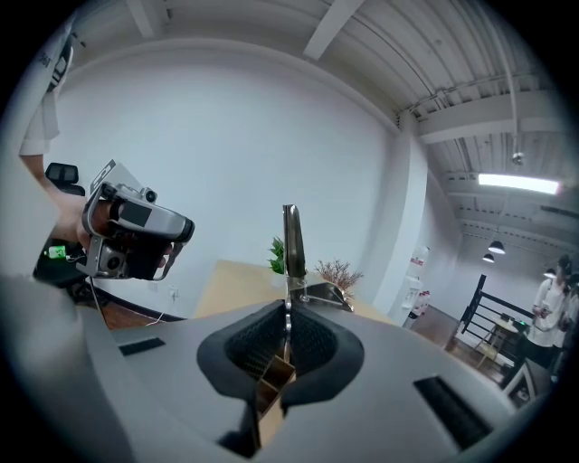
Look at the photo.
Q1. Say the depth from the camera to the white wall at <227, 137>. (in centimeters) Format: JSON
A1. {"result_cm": 79.6}

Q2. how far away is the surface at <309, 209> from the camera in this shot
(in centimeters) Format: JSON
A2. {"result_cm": 107.9}

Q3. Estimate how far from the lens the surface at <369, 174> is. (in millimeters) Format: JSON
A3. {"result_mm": 1216}

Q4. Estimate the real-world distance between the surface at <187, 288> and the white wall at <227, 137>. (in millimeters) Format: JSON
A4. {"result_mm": 1180}

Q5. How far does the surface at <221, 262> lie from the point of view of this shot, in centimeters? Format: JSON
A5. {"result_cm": 89.0}

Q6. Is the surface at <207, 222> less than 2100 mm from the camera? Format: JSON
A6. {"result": true}

